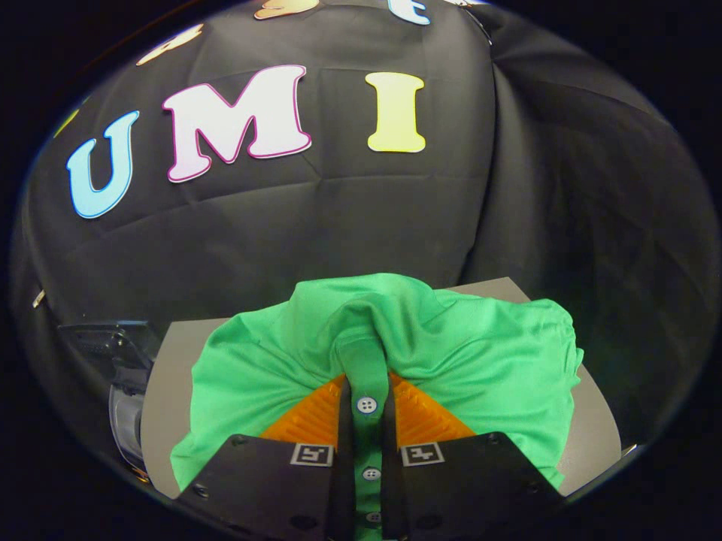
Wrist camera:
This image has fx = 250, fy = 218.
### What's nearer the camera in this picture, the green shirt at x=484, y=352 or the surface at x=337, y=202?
green shirt at x=484, y=352

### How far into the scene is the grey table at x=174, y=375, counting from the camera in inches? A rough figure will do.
6

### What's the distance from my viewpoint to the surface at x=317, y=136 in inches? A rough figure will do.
20

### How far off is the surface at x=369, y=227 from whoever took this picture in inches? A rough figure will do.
27

